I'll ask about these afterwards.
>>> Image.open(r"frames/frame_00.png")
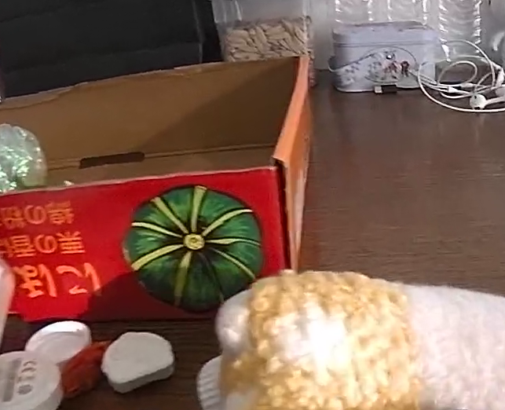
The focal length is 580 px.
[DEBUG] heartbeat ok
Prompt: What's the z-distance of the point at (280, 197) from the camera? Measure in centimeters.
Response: 22.7 cm

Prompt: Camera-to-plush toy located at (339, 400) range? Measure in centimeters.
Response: 13.9 cm

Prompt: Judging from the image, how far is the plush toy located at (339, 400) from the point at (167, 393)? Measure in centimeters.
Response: 9.8 cm

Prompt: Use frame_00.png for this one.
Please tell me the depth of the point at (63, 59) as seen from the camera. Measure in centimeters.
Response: 65.1 cm

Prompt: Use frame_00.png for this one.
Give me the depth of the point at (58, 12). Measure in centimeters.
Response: 62.9 cm

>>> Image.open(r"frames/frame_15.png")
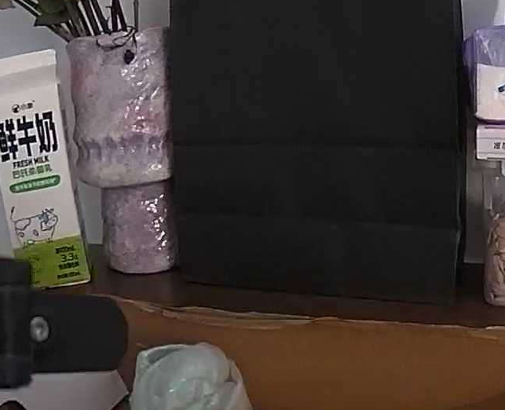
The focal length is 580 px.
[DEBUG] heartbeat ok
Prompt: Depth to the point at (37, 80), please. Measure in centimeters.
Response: 52.9 cm

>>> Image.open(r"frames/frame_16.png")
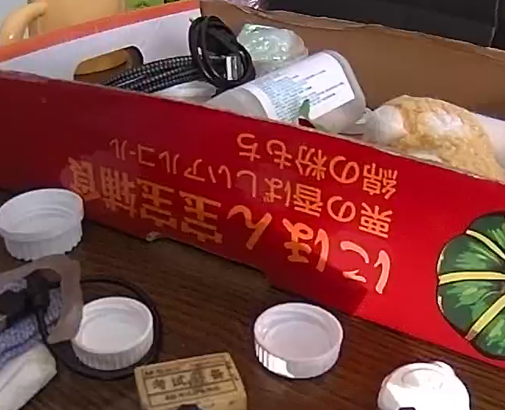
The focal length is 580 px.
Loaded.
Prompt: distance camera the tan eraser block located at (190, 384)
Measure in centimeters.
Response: 16.9 cm

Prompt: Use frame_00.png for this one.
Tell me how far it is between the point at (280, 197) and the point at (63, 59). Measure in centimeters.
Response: 51.4 cm

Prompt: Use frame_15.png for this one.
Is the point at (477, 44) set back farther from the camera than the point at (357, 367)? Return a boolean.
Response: True

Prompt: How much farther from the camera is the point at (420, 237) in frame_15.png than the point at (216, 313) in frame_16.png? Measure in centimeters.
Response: 23.4 cm

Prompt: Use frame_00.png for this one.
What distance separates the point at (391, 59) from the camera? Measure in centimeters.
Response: 57.5 cm

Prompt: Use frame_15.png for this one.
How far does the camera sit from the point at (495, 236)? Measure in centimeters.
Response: 42.6 cm

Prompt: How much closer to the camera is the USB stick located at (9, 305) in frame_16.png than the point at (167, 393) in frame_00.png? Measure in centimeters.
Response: 3.1 cm

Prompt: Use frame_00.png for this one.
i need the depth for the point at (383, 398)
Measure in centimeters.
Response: 14.1 cm

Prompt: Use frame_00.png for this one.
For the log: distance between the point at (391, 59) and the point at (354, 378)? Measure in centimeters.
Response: 48.6 cm

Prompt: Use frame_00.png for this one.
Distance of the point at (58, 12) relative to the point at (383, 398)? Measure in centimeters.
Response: 61.8 cm

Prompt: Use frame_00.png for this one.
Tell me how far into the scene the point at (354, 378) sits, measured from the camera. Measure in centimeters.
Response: 14.4 cm

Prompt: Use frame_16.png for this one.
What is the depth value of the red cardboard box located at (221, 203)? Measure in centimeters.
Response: 22.3 cm

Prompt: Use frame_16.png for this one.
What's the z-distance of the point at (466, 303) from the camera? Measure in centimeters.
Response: 18.6 cm

